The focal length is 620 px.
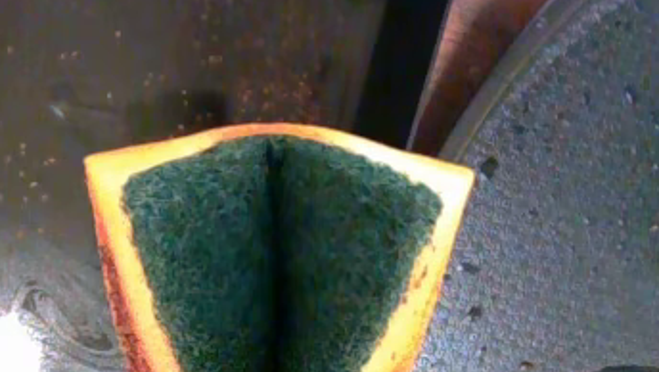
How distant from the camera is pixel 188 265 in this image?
82 mm

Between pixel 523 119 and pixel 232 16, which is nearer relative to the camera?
pixel 232 16

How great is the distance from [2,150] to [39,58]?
29 mm

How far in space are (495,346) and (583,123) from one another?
8.0 cm

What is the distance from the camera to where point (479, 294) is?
214 millimetres

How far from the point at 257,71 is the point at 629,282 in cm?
14.9

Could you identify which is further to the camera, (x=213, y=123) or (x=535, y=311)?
(x=535, y=311)

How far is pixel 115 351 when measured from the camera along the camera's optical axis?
18.7cm

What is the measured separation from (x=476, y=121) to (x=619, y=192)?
6.3 centimetres

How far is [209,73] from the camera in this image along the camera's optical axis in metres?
0.187

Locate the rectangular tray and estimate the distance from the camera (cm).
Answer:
(23, 121), 17.5 cm

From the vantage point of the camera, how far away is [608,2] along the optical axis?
0.214 meters

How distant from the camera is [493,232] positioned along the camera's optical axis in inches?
8.40

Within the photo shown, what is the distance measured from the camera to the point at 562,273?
22.2 cm

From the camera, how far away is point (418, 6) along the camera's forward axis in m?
0.183

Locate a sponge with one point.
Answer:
(282, 294)

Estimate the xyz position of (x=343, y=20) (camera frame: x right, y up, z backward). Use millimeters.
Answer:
(4, 50, -196)

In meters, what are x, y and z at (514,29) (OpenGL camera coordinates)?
(0.059, 0.050, -0.212)

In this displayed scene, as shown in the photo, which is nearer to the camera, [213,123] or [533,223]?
[213,123]
